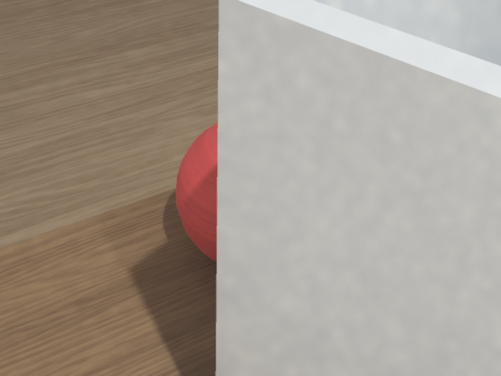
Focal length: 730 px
The depth of the point at (231, 156) is 0.182 meters.
The image puts the point at (207, 298) at a depth of 0.320 meters.
The distance between the lens and the point at (185, 121) is 2.083 meters.
From the lens, the point at (265, 171) is about 0.176 meters away.
In camera coordinates, the point at (446, 269) has a depth of 0.155 meters.
